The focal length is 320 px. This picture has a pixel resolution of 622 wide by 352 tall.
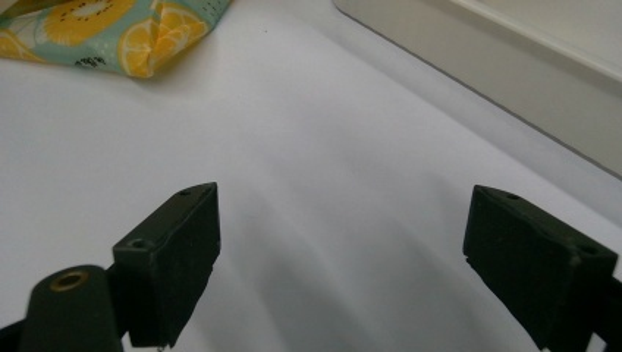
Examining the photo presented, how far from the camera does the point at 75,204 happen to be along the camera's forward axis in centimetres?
13.6

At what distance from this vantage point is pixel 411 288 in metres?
0.11

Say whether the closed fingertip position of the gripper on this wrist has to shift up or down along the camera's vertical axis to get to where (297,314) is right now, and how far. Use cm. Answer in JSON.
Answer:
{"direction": "down", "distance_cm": 4.2}

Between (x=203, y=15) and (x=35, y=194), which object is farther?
(x=203, y=15)

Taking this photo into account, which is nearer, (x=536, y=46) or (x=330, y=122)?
(x=536, y=46)

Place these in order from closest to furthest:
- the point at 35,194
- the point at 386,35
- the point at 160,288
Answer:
the point at 160,288, the point at 35,194, the point at 386,35

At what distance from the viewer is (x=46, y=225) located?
132 mm

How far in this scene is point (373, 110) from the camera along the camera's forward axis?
0.486 ft

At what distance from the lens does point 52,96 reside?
0.17m

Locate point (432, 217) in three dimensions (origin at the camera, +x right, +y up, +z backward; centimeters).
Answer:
(4.7, -1.6, -12.4)

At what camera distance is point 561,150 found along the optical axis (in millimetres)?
133

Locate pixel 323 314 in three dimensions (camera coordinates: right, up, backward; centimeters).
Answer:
(0.5, -4.8, -11.1)

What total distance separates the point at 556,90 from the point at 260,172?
119 millimetres

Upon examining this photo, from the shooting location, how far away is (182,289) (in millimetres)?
70

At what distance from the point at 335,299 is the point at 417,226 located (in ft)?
0.14

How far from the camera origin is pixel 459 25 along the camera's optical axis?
0.13 meters

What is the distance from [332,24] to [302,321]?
151 millimetres

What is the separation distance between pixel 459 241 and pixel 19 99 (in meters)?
0.22

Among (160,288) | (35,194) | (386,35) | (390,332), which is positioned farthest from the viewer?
(386,35)

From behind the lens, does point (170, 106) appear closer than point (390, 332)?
No

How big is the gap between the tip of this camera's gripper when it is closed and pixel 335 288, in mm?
34

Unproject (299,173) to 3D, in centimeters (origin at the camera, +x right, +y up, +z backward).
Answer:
(-0.4, 0.1, -13.6)

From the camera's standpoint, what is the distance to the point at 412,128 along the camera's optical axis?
14.3 cm

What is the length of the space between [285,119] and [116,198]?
3.19 inches

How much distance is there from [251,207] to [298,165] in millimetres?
27

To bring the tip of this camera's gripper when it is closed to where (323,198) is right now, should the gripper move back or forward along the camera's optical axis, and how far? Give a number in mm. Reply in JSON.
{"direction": "forward", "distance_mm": 18}

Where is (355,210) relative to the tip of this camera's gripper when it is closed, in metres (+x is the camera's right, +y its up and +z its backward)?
(0.009, -0.007, -0.014)
